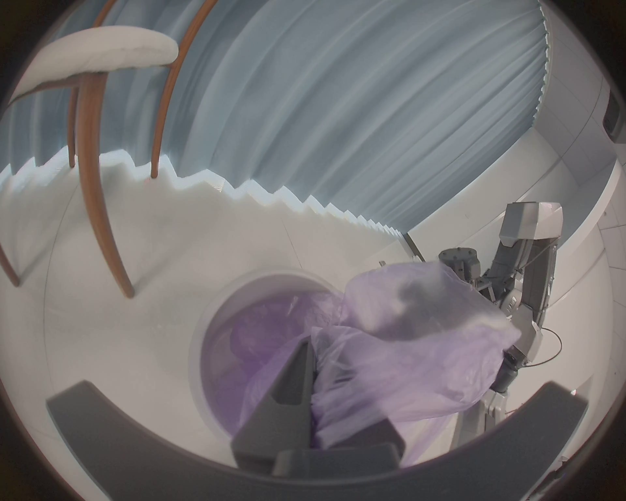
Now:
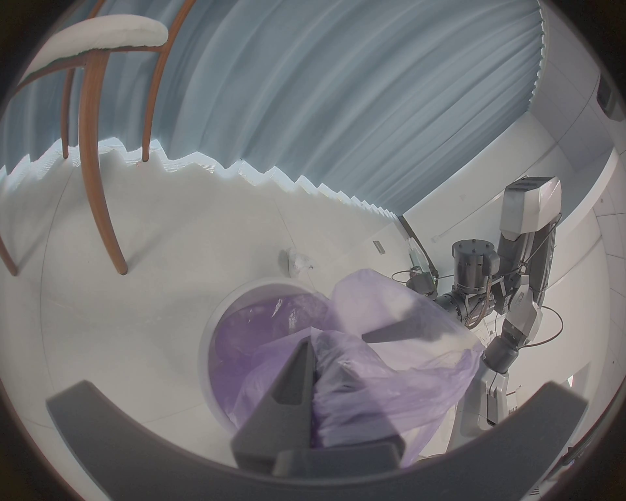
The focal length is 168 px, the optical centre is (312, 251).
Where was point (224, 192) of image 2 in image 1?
[233, 213]
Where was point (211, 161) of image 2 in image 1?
[220, 179]
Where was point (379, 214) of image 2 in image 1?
[384, 232]
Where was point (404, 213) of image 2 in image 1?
[409, 231]
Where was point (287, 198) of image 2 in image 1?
[295, 218]
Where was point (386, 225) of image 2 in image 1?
[391, 242]
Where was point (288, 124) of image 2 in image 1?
[299, 146]
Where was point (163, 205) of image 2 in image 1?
[171, 225]
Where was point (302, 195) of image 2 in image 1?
[310, 215]
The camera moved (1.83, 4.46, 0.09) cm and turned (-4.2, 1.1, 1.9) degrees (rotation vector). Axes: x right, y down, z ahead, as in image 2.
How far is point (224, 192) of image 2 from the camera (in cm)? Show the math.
Match in image 1: (233, 213)
Lens distortion: too large to triangulate
Estimated depth ≈ 56.7 cm
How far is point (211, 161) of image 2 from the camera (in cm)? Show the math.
Match in image 1: (220, 179)
Lens distortion: too large to triangulate
Estimated depth ≈ 58.1 cm
